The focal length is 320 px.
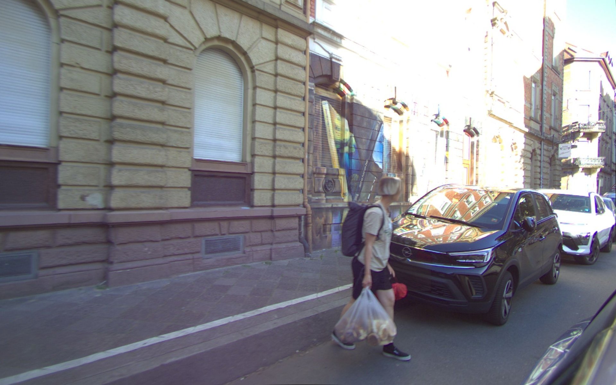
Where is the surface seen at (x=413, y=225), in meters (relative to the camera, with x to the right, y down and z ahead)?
(1.40, 0.46, 4.08)

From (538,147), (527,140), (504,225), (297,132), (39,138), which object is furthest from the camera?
(538,147)

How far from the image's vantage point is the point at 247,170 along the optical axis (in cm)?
591

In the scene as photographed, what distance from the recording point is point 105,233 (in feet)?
14.6

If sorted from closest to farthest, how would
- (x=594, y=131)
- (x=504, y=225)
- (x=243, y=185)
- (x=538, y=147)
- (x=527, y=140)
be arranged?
(x=504, y=225) < (x=243, y=185) < (x=527, y=140) < (x=538, y=147) < (x=594, y=131)

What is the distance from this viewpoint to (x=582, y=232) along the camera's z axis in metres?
6.70

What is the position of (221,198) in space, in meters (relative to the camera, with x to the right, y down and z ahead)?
(-1.46, 0.16, 5.66)

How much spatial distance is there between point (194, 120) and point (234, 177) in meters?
1.18

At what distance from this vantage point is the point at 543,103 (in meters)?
18.9

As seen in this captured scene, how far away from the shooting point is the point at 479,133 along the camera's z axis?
1320cm

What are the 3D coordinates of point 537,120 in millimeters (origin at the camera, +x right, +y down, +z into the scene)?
(13136, -3730, 17940)

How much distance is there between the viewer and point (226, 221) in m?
5.55

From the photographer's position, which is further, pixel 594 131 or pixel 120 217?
pixel 594 131

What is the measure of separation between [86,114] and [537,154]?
2182 centimetres

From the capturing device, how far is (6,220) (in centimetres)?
378

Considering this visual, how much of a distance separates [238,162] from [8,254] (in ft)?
10.9

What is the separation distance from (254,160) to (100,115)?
2455 millimetres

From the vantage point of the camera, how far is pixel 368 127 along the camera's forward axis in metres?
8.29

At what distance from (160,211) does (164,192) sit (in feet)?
0.91

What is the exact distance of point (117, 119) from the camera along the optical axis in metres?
4.43

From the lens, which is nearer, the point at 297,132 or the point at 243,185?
the point at 243,185

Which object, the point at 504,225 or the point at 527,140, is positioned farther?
the point at 527,140

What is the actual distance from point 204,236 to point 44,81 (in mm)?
2993
